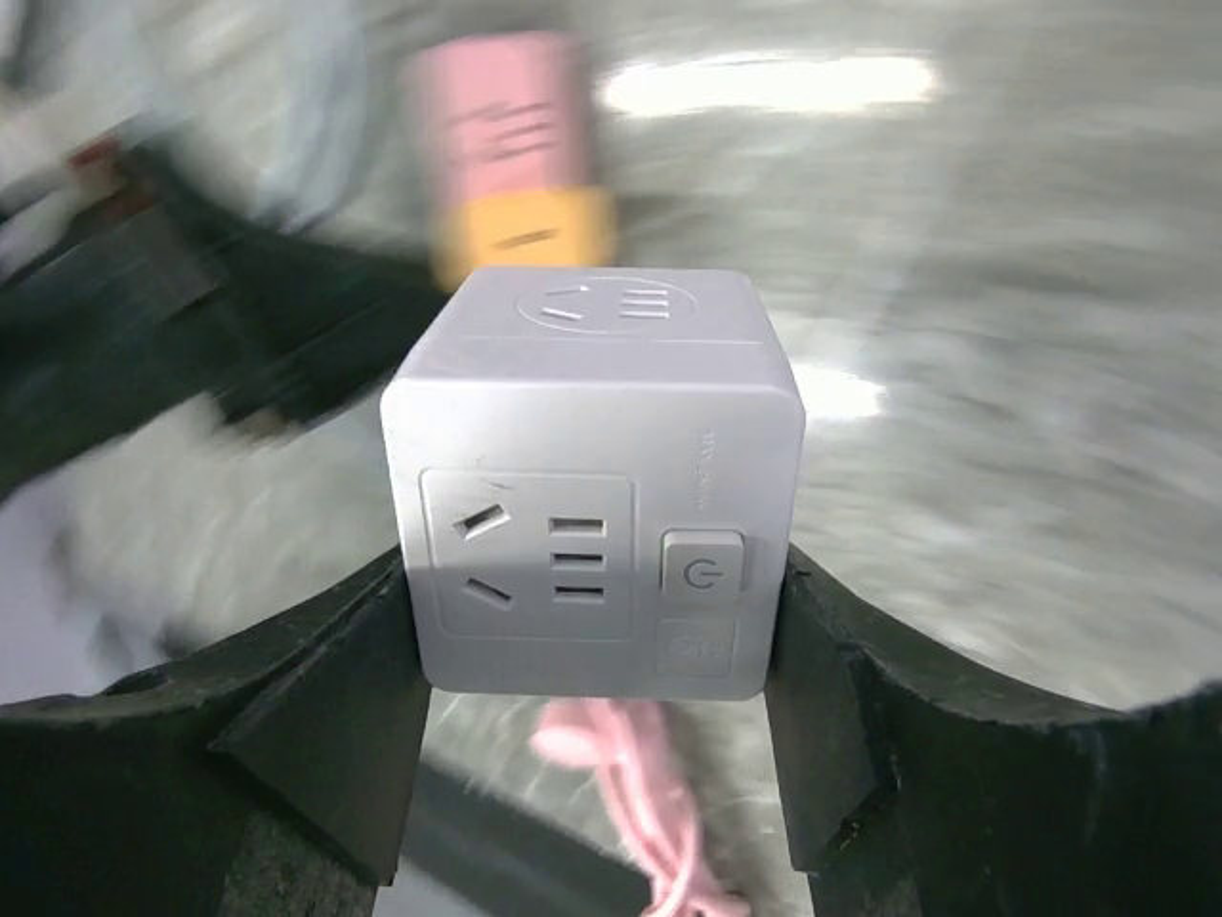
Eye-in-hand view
If the picture were mirrored top-to-bottom, would the pink plug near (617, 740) then sit nearer the top edge than the power strip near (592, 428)?
(A) no
(B) yes

B

Sorting items by how far they are from the camera, farthest first, does the pink plug come after the power strip?
(A) no
(B) yes

A

Adding atmospheric haze in post, where far objects fade toward gray, which of the power strip or the pink plug would fade more toward gray?
(A) the pink plug
(B) the power strip

A

If a banner gradually covered the image from the top down, which of the pink plug or the power strip would be hidden first?
(A) the pink plug
(B) the power strip

B

